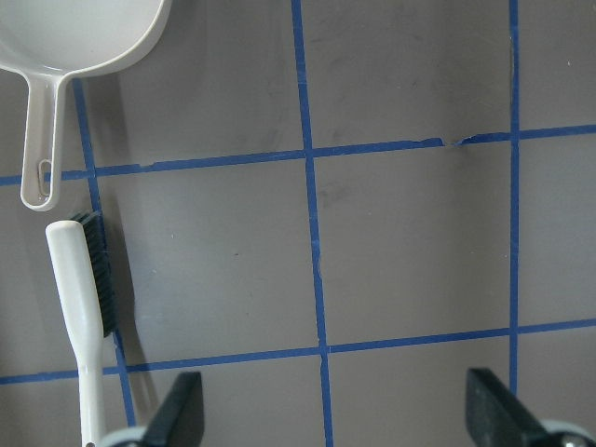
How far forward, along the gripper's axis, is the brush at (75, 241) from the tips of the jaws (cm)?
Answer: 27.8
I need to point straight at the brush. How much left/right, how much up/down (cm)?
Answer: left by 24.0, up by 1.4
